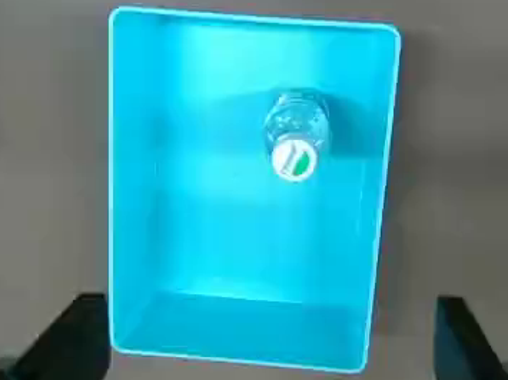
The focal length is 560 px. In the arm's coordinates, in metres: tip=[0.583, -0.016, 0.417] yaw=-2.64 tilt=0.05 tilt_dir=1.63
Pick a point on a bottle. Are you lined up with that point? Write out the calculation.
Bottle: at (299, 136)
Where the gripper would land: (307, 127)
Gap right in the image ≈ -0.005 m
Gap up in the image ≈ -0.003 m
Image right, in the arm's axes = (cos(yaw), sin(yaw)) = (cos(-2.64), sin(-2.64)) = (-0.877, -0.481)
Image up, in the arm's axes = (-sin(yaw), cos(yaw)) = (0.481, -0.877)
Move = gap right × image right + gap up × image up = -0.005 × (-0.877, -0.481) + (-0.003) × (0.481, -0.877) = (0.003, 0.005) m
Target = tip + move = (0.583, -0.016) + (0.003, 0.005) = (0.586, -0.011) m
Length of the move = √(0.003² + 0.005²) = 0.006 m
Lined up (within 0.02 m)? 0.006 < 0.02, so yes
